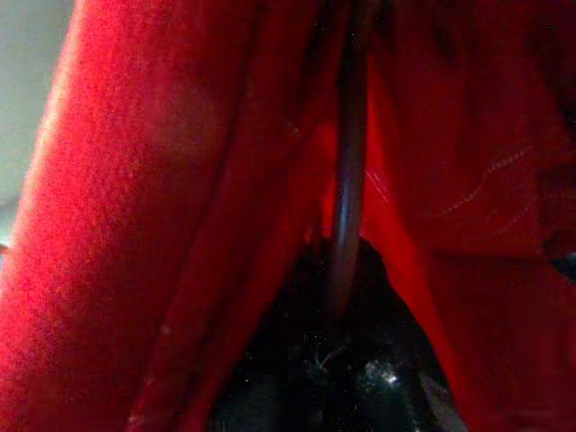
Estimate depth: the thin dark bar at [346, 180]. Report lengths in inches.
2.5

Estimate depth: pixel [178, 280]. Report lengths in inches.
2.4

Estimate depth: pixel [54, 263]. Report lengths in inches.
2.3

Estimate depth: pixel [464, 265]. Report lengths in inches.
3.9

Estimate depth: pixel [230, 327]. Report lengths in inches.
2.5

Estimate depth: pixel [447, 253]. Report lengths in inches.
3.9

